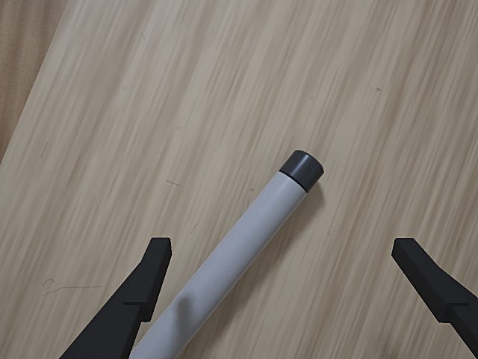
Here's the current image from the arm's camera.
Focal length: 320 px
depth to the surface at (x=1, y=90): 13 centimeters
the marker left-right relation to gripper: Left
wrist cam up-down from the tool axis to the surface at (x=1, y=90): Up by 4 centimeters
the surface at (x=154, y=27) forward distance from tips along the tool axis: 6 centimeters
hand move to the surface at (x=221, y=357): Left by 2 centimeters, down by 6 centimeters, forward by 1 centimeter
lateral correction for the surface at (x=1, y=90): Left by 11 centimeters
finger alignment to the surface at (x=154, y=27): Left by 5 centimeters, up by 7 centimeters
the marker depth from viewpoint: 12 centimeters
